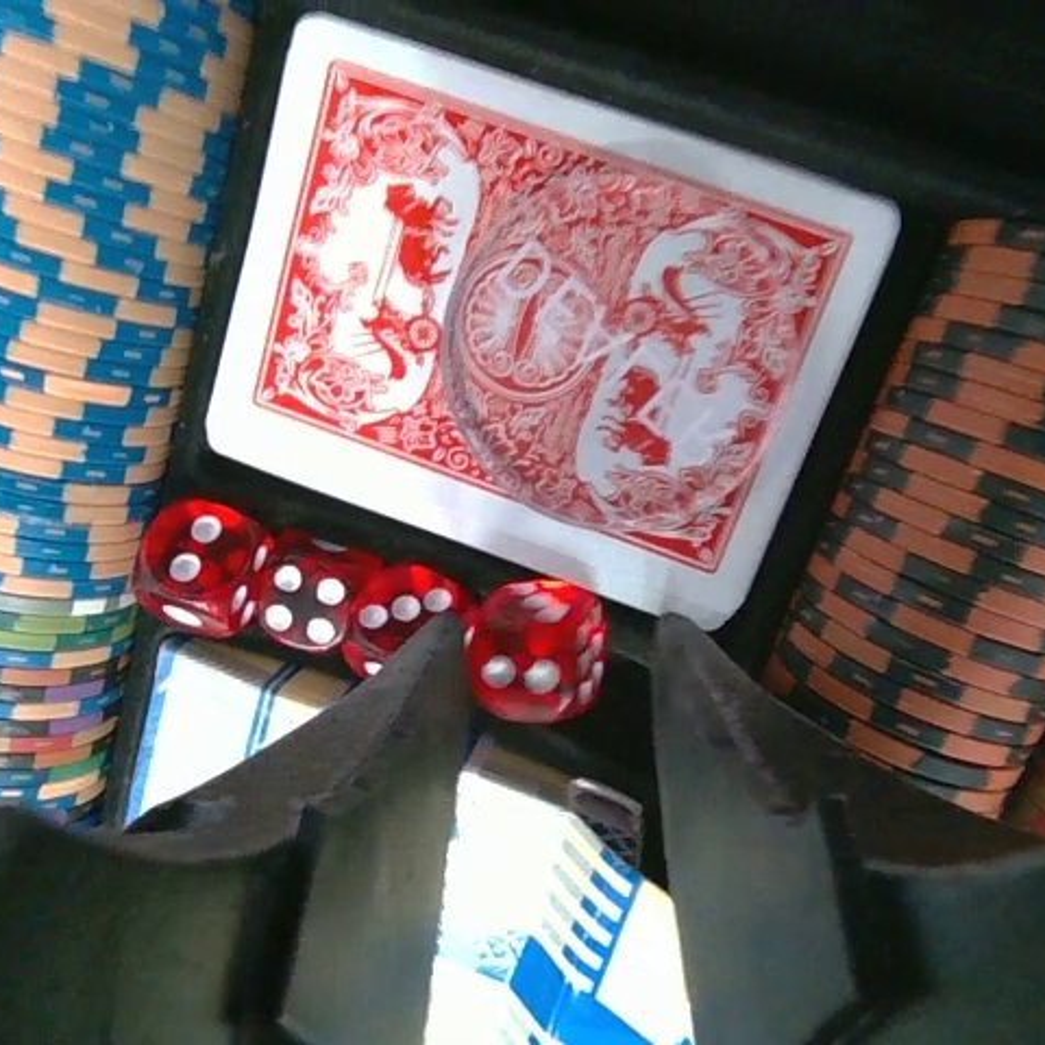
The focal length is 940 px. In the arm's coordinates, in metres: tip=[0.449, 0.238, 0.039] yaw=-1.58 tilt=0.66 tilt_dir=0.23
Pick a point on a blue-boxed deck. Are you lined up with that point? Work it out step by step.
Blue-boxed deck: pixel (595, 915)
Spot straight below the gripper: (557, 629)
Error right in the image ≈ 0.008 m
Error up in the image ≈ -0.045 m
Image right, in the arm's axes = (cos(yaw), sin(yaw)) = (cos(-1.58), sin(-1.58)) = (-0.009, -1.000)
Image up, in the arm's axes = (-sin(yaw), cos(yaw)) = (1.000, -0.009)
Move = error right × image right + error up × image up = 0.008 × (-0.009, -1.000) + (-0.045) × (1.000, -0.009) = (-0.045, -0.008) m
Target = tip + move = (0.449, 0.238) + (-0.045, -0.008) = (0.404, 0.230) m
Distance to move = √((-0.045)² + (-0.008)²) = 0.046 m
Lined up (within 0.02 m)? 0.046 ≥ 0.02, so no
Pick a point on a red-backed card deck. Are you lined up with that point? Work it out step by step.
Red-backed card deck: pixel (551, 305)
Spot straight below the gripper: (557, 629)
Error right in the image ≈ 0.000 m
Error up in the image ≈ 0.050 m
Image right, in the arm's axes = (cos(yaw), sin(yaw)) = (cos(-1.58), sin(-1.58)) = (-0.009, -1.000)
Image up, in the arm's axes = (-sin(yaw), cos(yaw)) = (1.000, -0.009)
Move = error right × image right + error up × image up = 0.000 × (-0.009, -1.000) + 0.050 × (1.000, -0.009) = (0.050, 0.000) m
Target = tip + move = (0.449, 0.238) + (0.050, 0.000) = (0.499, 0.238) m
Distance to move = √(0.050² + 0.000²) = 0.050 m
Lined up (within 0.02 m)? 0.050 ≥ 0.02, so no
